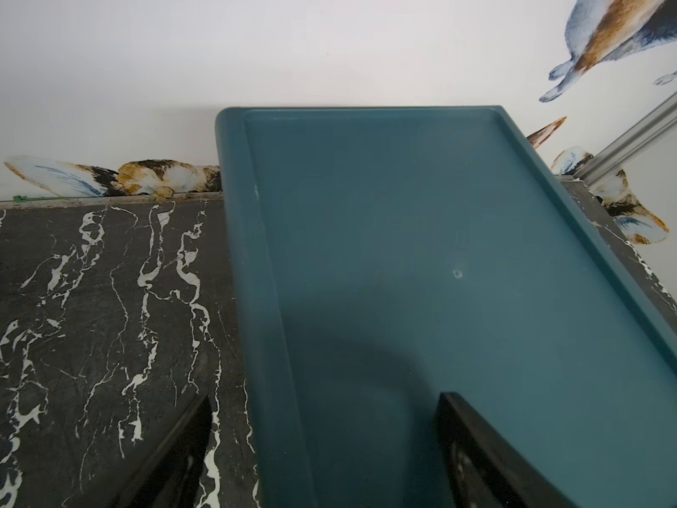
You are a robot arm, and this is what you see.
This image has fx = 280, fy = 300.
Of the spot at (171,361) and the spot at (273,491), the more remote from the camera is the spot at (171,361).
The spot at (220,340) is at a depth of 29.5 cm.
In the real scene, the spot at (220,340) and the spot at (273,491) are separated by 24.2 cm, point to point.
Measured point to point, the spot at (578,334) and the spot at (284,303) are 12.7 cm apart.
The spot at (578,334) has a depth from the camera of 12.8 cm.
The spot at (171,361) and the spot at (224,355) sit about 5.0 cm from each other.
